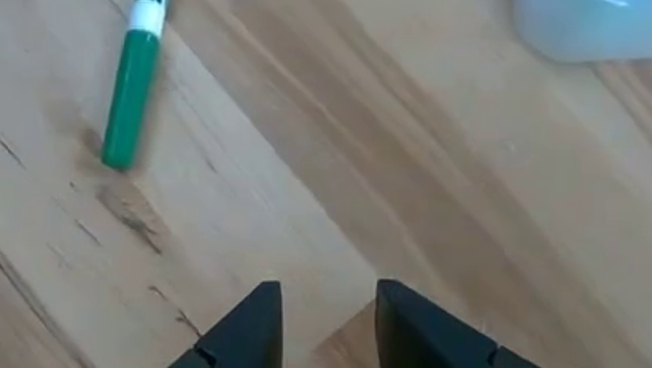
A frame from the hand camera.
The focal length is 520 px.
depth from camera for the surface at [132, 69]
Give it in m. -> 0.168 meters
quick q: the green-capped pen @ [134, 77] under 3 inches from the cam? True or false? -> false
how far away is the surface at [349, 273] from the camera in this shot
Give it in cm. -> 16.6 centimeters
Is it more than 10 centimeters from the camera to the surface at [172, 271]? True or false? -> true
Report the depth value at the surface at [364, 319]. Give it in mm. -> 163 millimeters
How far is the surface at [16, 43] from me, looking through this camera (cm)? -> 17.7 centimeters
